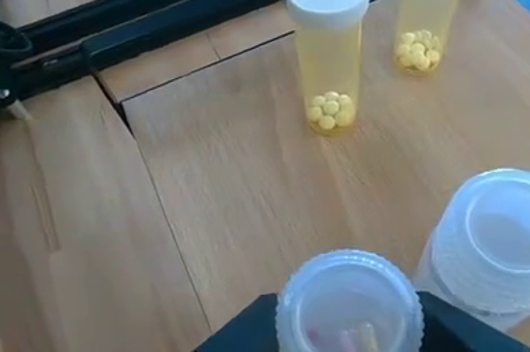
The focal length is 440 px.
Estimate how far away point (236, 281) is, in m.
0.163
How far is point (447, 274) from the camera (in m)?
0.106
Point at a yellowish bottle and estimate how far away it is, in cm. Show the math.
Position in the image: (426, 11)
Opposite edges: (396, 27), (448, 33)
Apparent size = √((448 − 396)² + (33 − 27)²) = 52 px
Physical size ≈ 2.2 cm
Depth = focal length × physical size ÷ apparent size = 440 × 2.2 ÷ 52 = 18.6 cm
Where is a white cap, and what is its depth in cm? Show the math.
Position in the image: (323, 8)
Opposite edges: (288, 8), (366, 8)
Apparent size = 366 − 288 = 78 px
Physical size ≈ 2.5 cm
Depth = focal length × physical size ÷ apparent size = 440 × 2.5 ÷ 78 = 14.1 cm
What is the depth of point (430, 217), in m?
0.170
